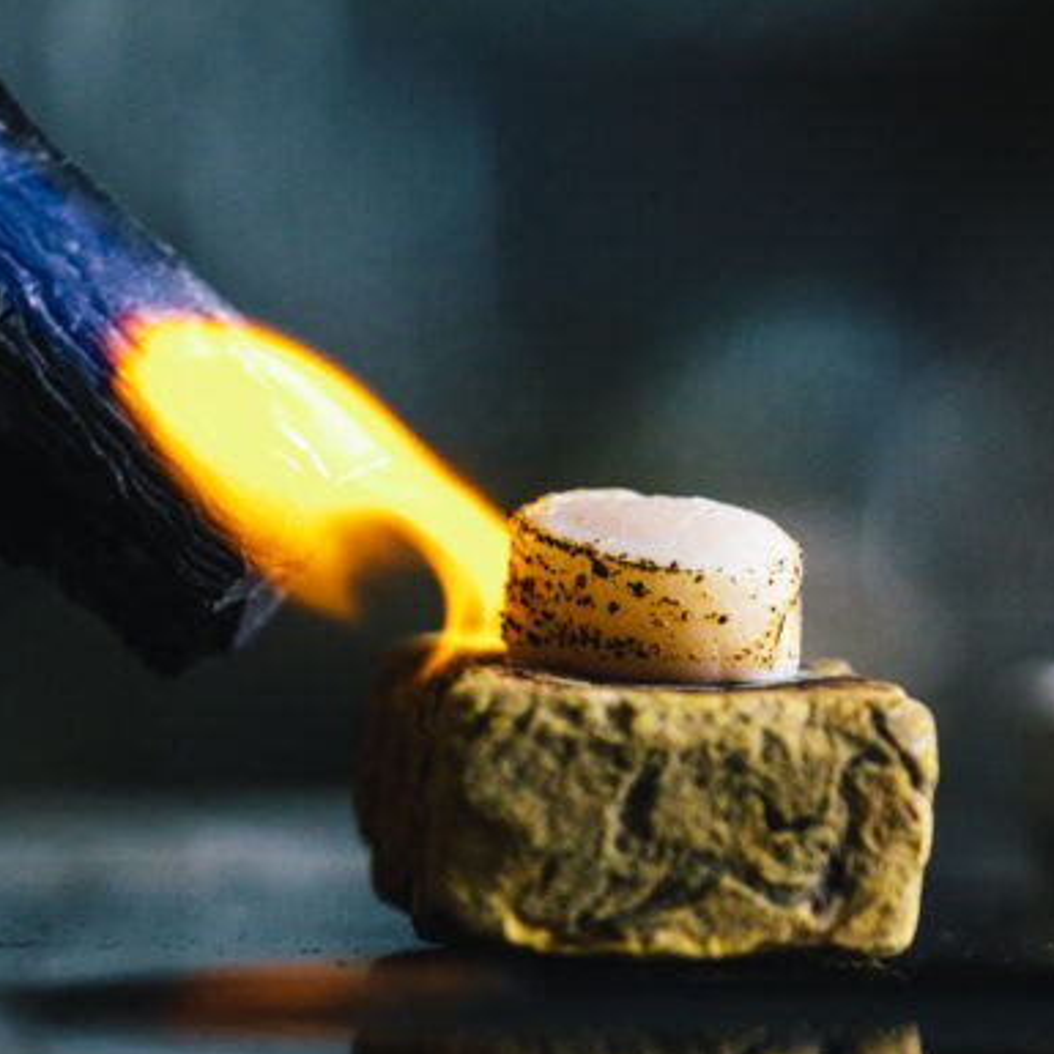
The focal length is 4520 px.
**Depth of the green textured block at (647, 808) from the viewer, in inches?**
About 23.1in.

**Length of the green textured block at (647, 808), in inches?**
About 3.0in.

